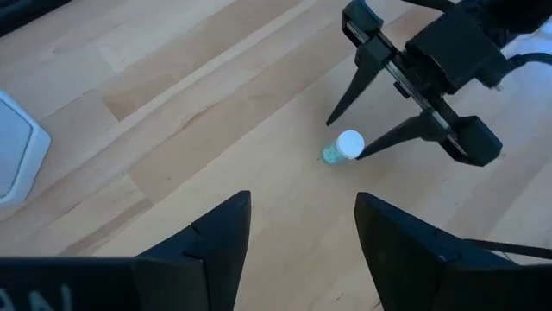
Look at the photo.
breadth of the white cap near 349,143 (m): 0.026
